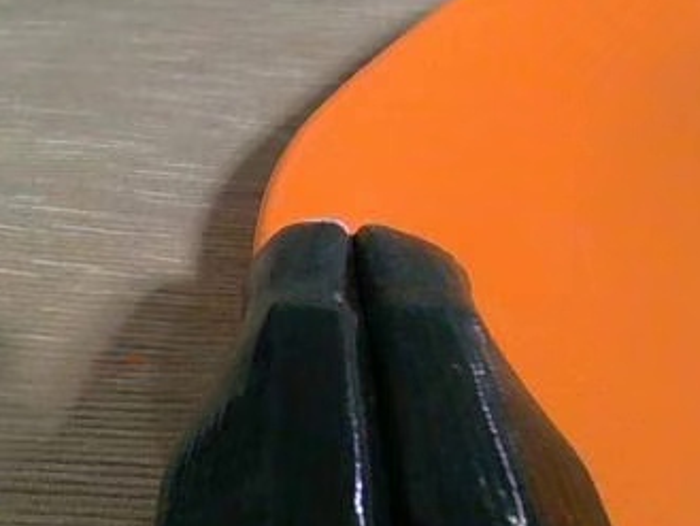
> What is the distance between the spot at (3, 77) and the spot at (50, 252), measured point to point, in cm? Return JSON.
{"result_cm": 6.6}
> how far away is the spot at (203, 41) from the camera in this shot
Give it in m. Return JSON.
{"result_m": 0.203}
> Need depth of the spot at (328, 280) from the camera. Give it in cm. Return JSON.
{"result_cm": 8.2}
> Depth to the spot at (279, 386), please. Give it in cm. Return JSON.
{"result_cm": 6.6}
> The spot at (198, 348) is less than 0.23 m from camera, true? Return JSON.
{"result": true}
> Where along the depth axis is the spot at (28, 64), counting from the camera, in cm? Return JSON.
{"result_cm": 19.3}
